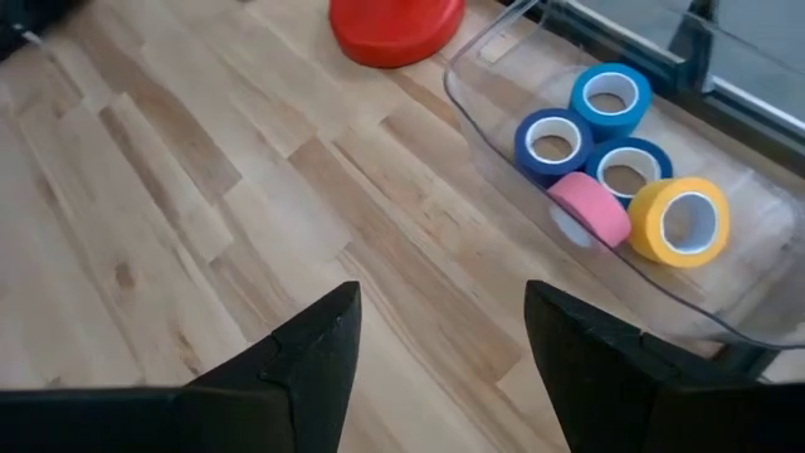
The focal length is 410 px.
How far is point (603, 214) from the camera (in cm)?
26.5
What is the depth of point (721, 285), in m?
0.29
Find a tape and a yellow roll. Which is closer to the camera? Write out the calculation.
Tape: at (613, 79), depth: about 34.0 cm
Yellow roll: at (694, 193), depth: about 26.9 cm
Comparison: 26.9 < 34.0
Closer to the camera: yellow roll
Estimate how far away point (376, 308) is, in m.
0.34
